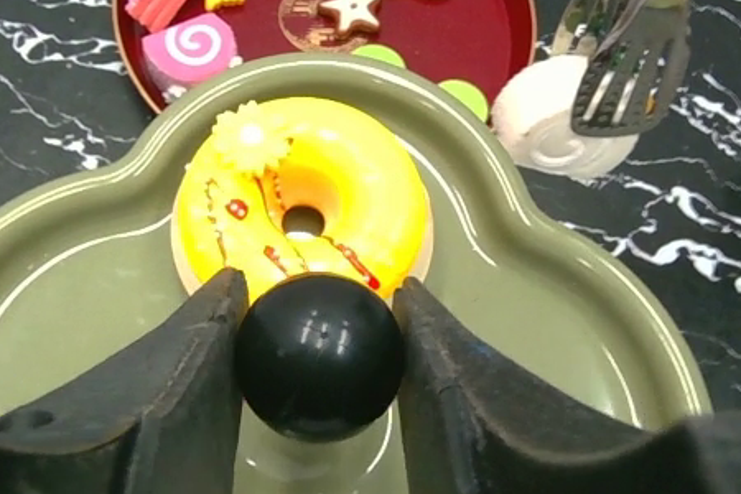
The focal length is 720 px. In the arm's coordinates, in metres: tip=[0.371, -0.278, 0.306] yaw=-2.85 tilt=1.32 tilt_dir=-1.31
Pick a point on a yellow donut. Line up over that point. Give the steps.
Yellow donut: pixel (297, 152)
Where the gripper would land: (318, 284)
Gap right in the image ≈ -0.003 m
Gap up in the image ≈ 0.041 m
Image right, in the arm's axes = (cos(yaw), sin(yaw)) = (cos(-2.85), sin(-2.85)) = (-0.958, -0.287)
Image up, in the arm's axes = (-sin(yaw), cos(yaw)) = (0.287, -0.958)
Move = gap right × image right + gap up × image up = -0.003 × (-0.958, -0.287) + 0.041 × (0.287, -0.958) = (0.015, -0.038) m
Target = tip + move = (0.371, -0.278) + (0.015, -0.038) = (0.386, -0.316) m
Length of the move = √(0.015² + (-0.038)²) = 0.041 m
Lined up before the move (within 0.02 m)? 0.041 ≥ 0.02, so no
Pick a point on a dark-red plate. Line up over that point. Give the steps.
Dark-red plate: pixel (461, 35)
Where the gripper would land: (318, 284)
Gap right in the image ≈ 0.134 m
Gap up in the image ≈ 0.290 m
Image right, in the arm's axes = (cos(yaw), sin(yaw)) = (cos(-2.85), sin(-2.85)) = (-0.958, -0.287)
Image up, in the arm's axes = (-sin(yaw), cos(yaw)) = (0.287, -0.958)
Move = gap right × image right + gap up × image up = 0.134 × (-0.958, -0.287) + 0.290 × (0.287, -0.958) = (-0.045, -0.316) m
Target = tip + move = (0.371, -0.278) + (-0.045, -0.316) = (0.326, -0.594) m
Length of the move = √((-0.045)² + (-0.316)²) = 0.319 m
Lined up before the move (within 0.02 m)? 0.319 ≥ 0.02, so no
